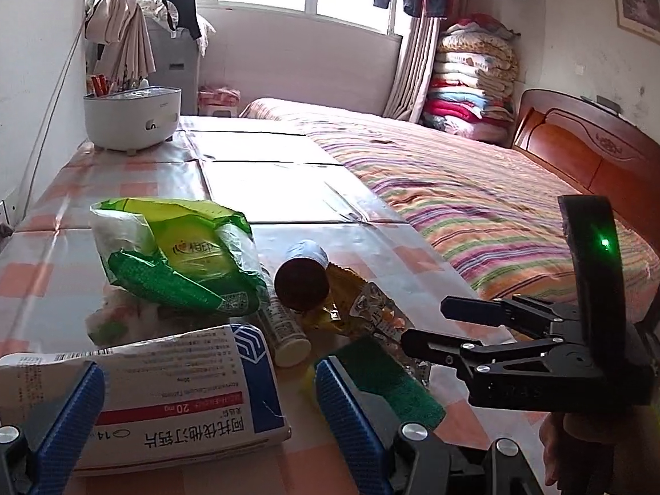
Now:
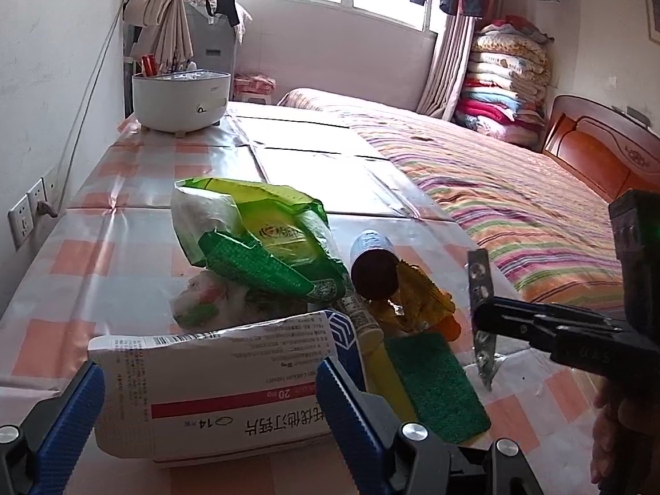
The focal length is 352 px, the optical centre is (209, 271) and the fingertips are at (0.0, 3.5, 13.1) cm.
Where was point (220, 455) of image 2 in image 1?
[133, 466]
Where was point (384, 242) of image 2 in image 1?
[313, 251]
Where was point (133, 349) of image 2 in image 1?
[32, 365]
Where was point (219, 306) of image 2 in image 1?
[128, 323]
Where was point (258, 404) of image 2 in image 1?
[156, 418]
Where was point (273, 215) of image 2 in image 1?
[190, 231]
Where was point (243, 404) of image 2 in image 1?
[140, 418]
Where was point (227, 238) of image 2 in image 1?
[132, 257]
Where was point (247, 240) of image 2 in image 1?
[155, 258]
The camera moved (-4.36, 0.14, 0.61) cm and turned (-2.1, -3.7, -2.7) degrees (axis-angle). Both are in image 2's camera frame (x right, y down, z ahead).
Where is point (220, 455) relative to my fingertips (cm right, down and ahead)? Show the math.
Match in image 1: (133, 466)
Lens distortion: too large to triangulate
Estimated depth ≈ 16.0 cm
Right of the camera ≈ 0.5 cm
Down from the camera ≈ 9.3 cm
From the fingertips = (right, down, depth) - fingertips = (0.5, 9.3, 16.0) - (0.0, 3.5, 13.1) = (0.5, 5.8, 2.9) cm
Would closing now pinch that exact spot? no
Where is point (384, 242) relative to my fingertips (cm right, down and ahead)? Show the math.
Match in image 1: (313, 251)
Lens distortion: too large to triangulate
Estimated depth ≈ 26.7 cm
Right of the camera ≈ 14.6 cm
Down from the camera ≈ -2.4 cm
From the fingertips = (right, down, depth) - fingertips = (14.6, -2.4, 26.7) - (0.0, 3.5, 13.1) = (14.6, -5.9, 13.6) cm
Would closing now pinch that exact spot? no
